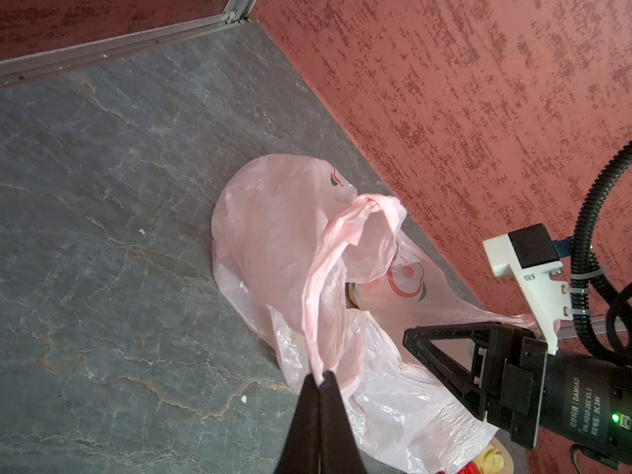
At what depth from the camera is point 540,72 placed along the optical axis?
18.85 inches

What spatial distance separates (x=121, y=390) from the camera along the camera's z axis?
0.218m

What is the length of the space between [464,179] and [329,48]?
422 mm

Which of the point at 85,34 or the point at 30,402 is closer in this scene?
the point at 30,402

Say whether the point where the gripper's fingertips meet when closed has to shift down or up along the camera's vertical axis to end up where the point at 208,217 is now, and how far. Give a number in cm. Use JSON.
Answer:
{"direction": "up", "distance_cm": 7.3}

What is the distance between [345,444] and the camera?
6.5cm

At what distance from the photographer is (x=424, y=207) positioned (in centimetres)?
73.2

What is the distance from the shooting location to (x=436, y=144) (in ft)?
2.029

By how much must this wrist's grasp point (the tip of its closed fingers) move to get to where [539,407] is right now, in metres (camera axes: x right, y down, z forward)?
(0.146, 0.054, 0.078)

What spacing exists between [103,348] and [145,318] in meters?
0.035

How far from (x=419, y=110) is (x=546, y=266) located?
1.572 feet

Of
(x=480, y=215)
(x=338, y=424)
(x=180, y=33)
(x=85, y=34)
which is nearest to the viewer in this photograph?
(x=338, y=424)

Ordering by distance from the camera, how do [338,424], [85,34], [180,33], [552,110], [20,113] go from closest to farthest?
[338,424], [20,113], [85,34], [180,33], [552,110]

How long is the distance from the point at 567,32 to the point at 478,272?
565mm

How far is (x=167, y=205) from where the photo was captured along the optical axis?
296 millimetres

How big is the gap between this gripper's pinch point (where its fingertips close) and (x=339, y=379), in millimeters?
102

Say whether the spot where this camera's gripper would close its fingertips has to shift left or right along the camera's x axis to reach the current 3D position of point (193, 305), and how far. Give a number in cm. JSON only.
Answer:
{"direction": "left", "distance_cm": 12.6}

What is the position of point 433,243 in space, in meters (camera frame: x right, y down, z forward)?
(0.353, 0.020, 0.796)

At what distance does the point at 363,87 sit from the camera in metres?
0.597

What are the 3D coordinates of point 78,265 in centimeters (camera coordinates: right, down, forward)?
(-20.0, 2.3, 22.8)

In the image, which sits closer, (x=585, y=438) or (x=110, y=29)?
(x=585, y=438)

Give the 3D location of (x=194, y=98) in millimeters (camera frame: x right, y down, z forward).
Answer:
(-170, -181, 376)

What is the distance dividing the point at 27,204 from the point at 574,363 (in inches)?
17.12

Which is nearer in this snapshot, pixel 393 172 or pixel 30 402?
pixel 30 402

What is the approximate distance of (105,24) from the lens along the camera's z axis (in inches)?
13.97

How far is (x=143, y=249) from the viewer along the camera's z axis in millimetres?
265

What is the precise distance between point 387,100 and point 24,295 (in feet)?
2.088
